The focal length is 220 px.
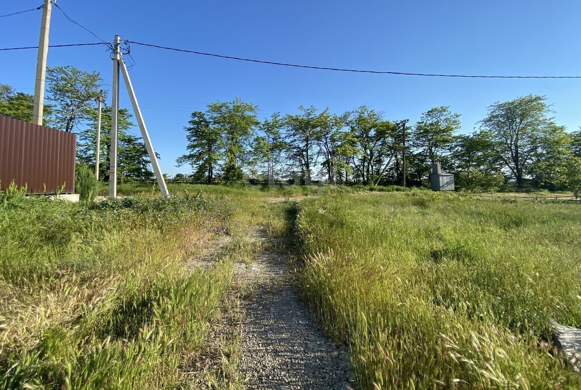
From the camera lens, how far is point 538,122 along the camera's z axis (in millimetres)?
29781

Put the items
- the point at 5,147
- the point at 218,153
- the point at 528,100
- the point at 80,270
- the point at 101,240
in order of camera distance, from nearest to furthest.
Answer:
the point at 80,270
the point at 101,240
the point at 5,147
the point at 218,153
the point at 528,100

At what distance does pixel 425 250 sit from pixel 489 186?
25385mm

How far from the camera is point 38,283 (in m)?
2.05

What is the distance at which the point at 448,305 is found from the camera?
75.9 inches

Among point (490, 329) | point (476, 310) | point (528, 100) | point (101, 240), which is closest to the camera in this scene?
point (490, 329)

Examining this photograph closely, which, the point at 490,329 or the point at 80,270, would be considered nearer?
the point at 490,329

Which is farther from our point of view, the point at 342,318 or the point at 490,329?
the point at 342,318

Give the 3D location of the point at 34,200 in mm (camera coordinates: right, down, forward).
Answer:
(-5390, 113, 4539)

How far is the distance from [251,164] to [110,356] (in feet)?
85.4

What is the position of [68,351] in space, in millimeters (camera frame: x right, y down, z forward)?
(-1200, 850, 1169)

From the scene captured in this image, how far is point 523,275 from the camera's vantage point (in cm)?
223

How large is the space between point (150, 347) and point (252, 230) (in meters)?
5.01

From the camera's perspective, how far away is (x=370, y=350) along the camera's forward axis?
1.35 metres

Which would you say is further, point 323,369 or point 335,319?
point 335,319

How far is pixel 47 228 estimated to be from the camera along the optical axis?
3.39 meters

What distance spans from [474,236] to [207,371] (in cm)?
491

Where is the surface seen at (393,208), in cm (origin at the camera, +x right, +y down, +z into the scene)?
(430, 58, 901)

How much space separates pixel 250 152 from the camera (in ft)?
86.7

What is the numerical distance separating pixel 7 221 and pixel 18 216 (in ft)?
1.55

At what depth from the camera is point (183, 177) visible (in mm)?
26250

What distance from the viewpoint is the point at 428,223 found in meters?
5.64

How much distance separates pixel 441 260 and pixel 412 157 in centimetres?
3468
